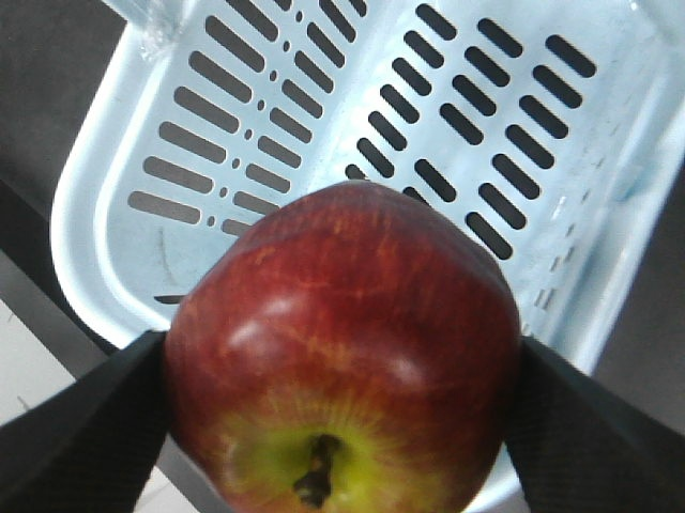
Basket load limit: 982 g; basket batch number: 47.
**Question:** Depth of the red apple at (343, 342) from the viewer? No need to be exact.
**Answer:** 9 cm

**Question:** Now determine: the point at (283, 410) or the point at (23, 71), which is farther from the camera?
**Answer:** the point at (23, 71)

**Question:** I wonder if the point at (669, 482) is further away from the camera than the point at (120, 448). Reply YES or NO.
**Answer:** NO

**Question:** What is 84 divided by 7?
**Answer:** 84 divided by 7 is 12.

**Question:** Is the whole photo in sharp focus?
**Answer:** No, parts of it look soft or blurry, especially near the edges.

**Question:** closer to camera: the point at (389, 247) or the point at (431, 138)?
**Answer:** the point at (389, 247)

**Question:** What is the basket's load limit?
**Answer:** The basket's load limit is 982 g.

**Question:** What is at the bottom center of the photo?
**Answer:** A red apple.

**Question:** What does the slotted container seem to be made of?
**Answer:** It seems to be made of plastic.

